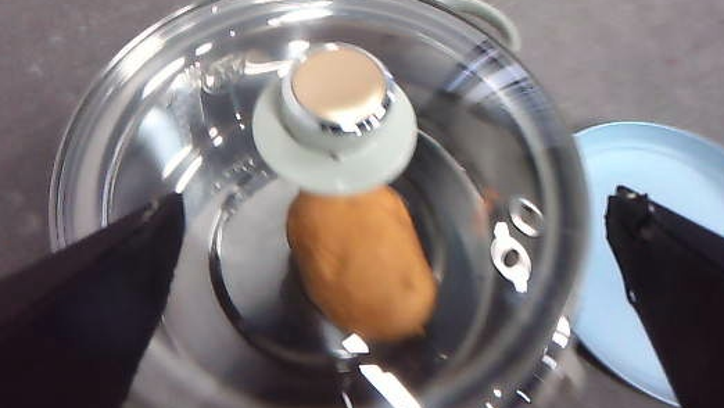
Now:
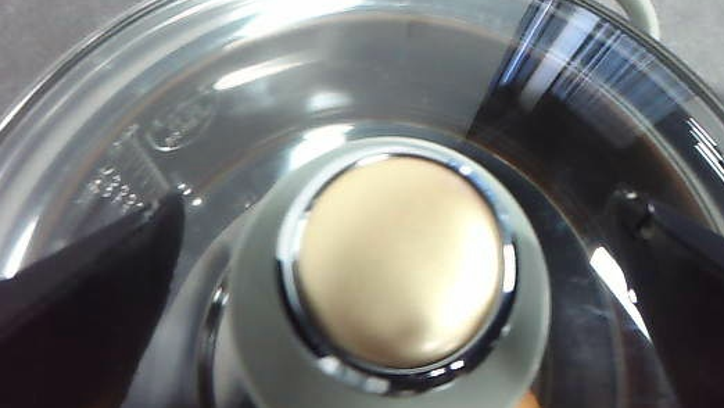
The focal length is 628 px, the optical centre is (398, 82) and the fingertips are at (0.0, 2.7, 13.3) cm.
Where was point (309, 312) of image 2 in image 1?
[299, 102]
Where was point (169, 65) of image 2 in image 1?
[222, 33]
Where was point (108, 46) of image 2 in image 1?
[189, 17]
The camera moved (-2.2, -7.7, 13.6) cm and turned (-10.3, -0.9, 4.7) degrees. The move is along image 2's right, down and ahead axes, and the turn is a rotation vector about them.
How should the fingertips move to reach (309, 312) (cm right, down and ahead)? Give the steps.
Match in image 1: (299, 102)
Lens distortion: small
With the camera's turn undone = (299, 102) rotated by (10.3, 0.9, -4.7) degrees = (306, -4)
Shift in y = -4 - 312 = -316 px
Pixels from centre = -4 - 82 = -86 px
Depth = (focal length * move down - pixels from centre * move ahead) / shift = (628 * (-7.7) - (-86) * 13.6) / (-316) = (-4835.6 - (-1169.6)) / (-316) = -3666 / (-316) = 11.6 cm
Right of the camera = (x - centre x) * depth / focal length = (309 - 398) * 11.6 / 628 = -1.6 cm
Down from the camera = (y - centre y) * depth / focal length = (312 - 82) * 11.6 / 628 = 4.2 cm
Offset = (right, down, depth) - fingertips = (-1.6, 4.2, 11.6) - (0.0, 2.7, 13.3) = (-1.6, 1.5, -1.7) cm
Between the fingers? yes
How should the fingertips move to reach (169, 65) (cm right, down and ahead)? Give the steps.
Match in image 1: (222, 33)
Lens distortion: small
With the camera's turn undone = (222, 33) rotated by (10.3, 0.9, -4.7) degrees = (220, -68)
Shift in y = -68 - 65 = -133 px
Pixels from centre = -68 - 82 = -150 px
Depth = (focal length * move down - pixels from centre * move ahead) / shift = (628 * (-7.7) - (-150) * 13.6) / (-133) = (-4835.6 - (-2040)) / (-133) = -2795.6 / (-133) = 21.0 cm
Right of the camera = (x - centre x) * depth / focal length = (169 - 398) * 21.0 / 628 = -7.7 cm
Down from the camera = (y - centre y) * depth / focal length = (65 - 82) * 21.0 / 628 = -0.6 cm
Offset = (right, down, depth) - fingertips = (-7.7, -0.6, 21.0) - (0.0, 2.7, 13.3) = (-7.7, -3.3, 7.7) cm
Between the fingers? no
